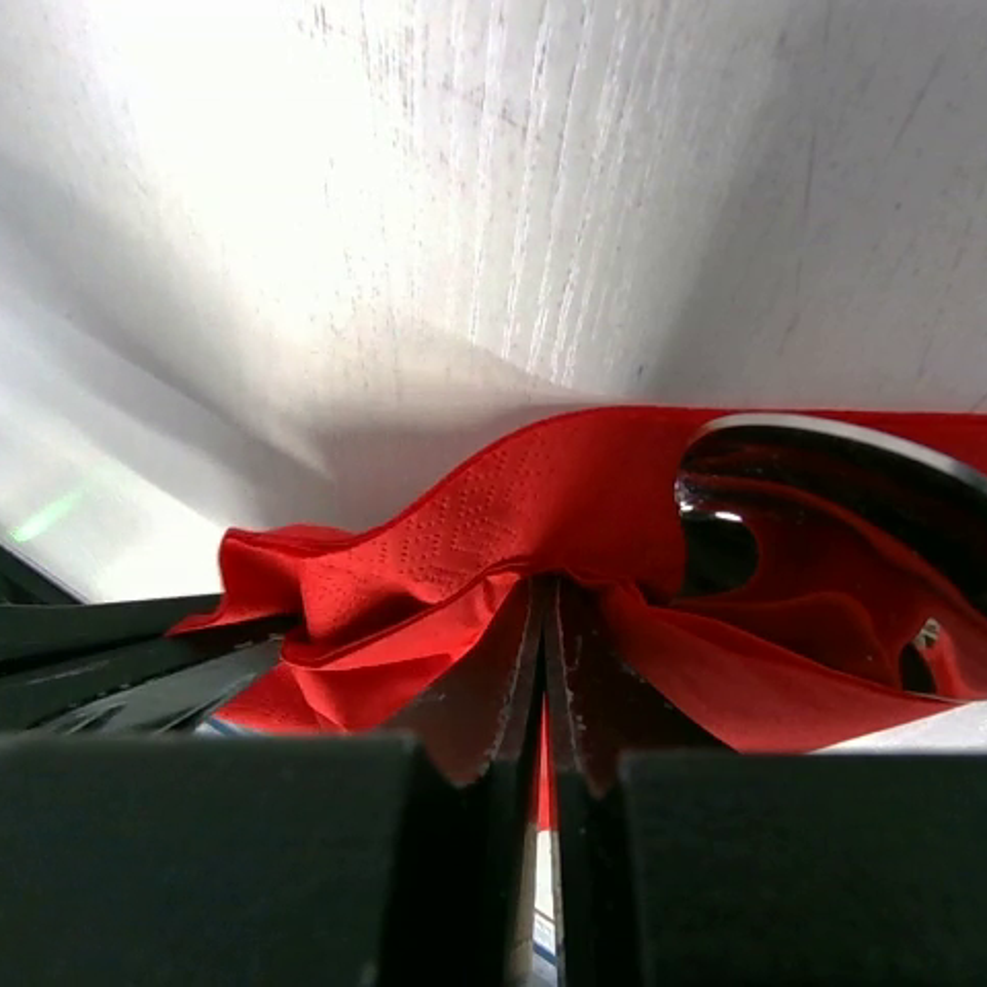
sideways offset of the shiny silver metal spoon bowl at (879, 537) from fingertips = Right 4.3 centimetres
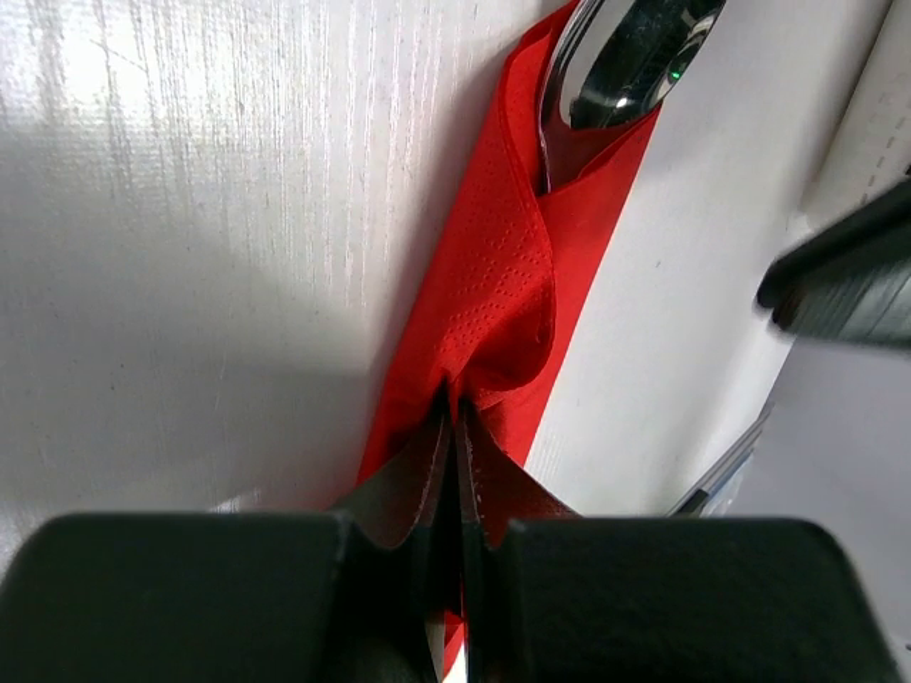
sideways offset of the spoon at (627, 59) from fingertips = Right 4.4 centimetres
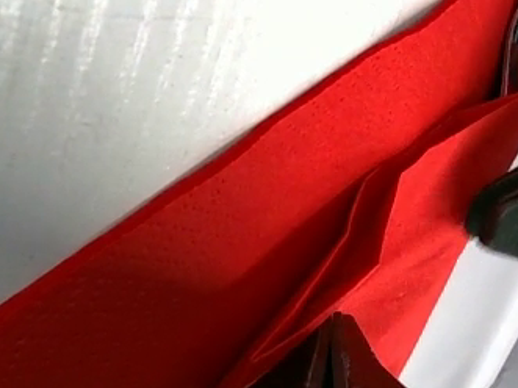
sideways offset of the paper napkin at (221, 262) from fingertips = Left 1.3 centimetres
